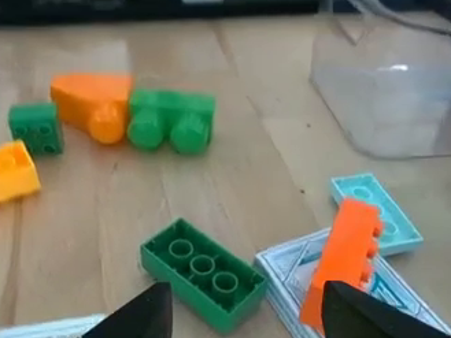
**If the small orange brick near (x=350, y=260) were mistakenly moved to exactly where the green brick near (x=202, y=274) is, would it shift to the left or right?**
left

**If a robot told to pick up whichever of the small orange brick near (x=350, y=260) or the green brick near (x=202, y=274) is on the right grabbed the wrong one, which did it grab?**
the green brick

